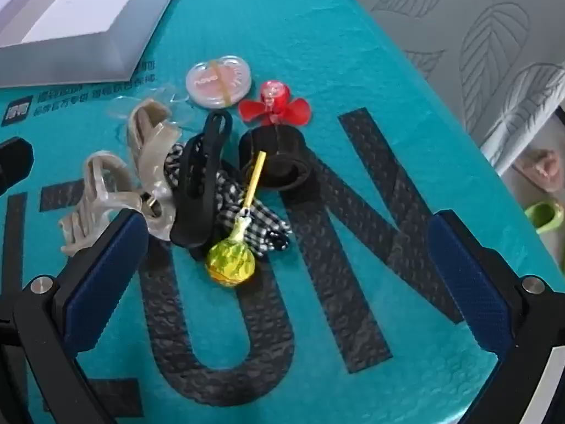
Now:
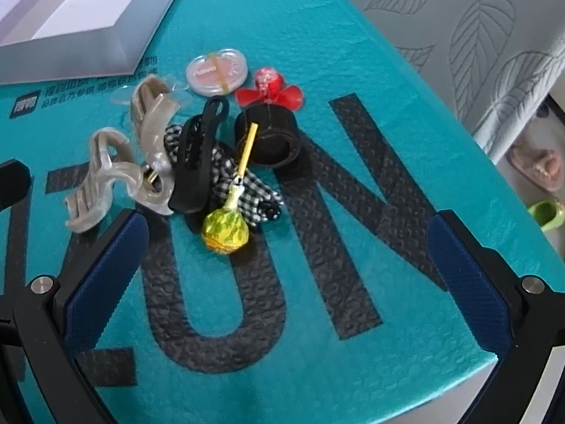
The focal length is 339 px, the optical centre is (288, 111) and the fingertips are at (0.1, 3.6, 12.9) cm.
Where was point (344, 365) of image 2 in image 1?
[353, 399]
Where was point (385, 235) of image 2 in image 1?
[397, 265]
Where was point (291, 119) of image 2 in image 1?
[299, 138]
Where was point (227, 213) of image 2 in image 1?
[233, 246]
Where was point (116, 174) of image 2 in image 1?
[114, 205]
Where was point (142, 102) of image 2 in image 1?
[140, 130]
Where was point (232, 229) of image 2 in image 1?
[238, 262]
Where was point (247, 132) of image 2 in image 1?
[253, 158]
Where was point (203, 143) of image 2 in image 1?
[206, 166]
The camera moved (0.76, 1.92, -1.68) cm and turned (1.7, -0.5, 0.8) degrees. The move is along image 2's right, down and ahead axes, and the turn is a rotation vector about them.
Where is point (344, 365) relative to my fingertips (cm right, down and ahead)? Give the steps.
In image 1: (353, 399)
Lens distortion: too large to triangulate
Estimated depth ≈ 13.8 cm
Right of the camera ≈ 2.9 cm
Down from the camera ≈ 13.2 cm
Offset = (right, down, depth) − fingertips = (2.9, 13.2, 13.8) − (0.1, 3.6, 12.9) = (2.8, 9.6, 0.9) cm
Is that point where the fingertips would close? no
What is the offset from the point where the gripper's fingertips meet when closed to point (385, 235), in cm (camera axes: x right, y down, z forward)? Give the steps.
In image 1: (397, 265)
Lens distortion: too large to triangulate
Estimated depth ≈ 19.1 cm
Right of the camera ≈ 6.0 cm
Down from the camera ≈ 7.5 cm
Offset = (right, down, depth) − fingertips = (6.0, 7.5, 19.1) − (0.1, 3.6, 12.9) = (5.9, 3.9, 6.2) cm
Is that point where the fingertips would close? no
